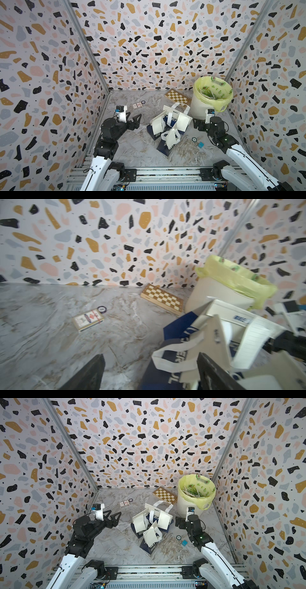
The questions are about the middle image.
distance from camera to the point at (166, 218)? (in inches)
20.0 in
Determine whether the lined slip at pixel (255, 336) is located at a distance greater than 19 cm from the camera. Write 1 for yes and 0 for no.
1
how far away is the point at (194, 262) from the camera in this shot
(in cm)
76.4 cm
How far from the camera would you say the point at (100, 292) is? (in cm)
52.7 cm
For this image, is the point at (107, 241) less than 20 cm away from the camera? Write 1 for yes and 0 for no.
0
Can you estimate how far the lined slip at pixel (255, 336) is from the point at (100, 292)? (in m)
0.575 m
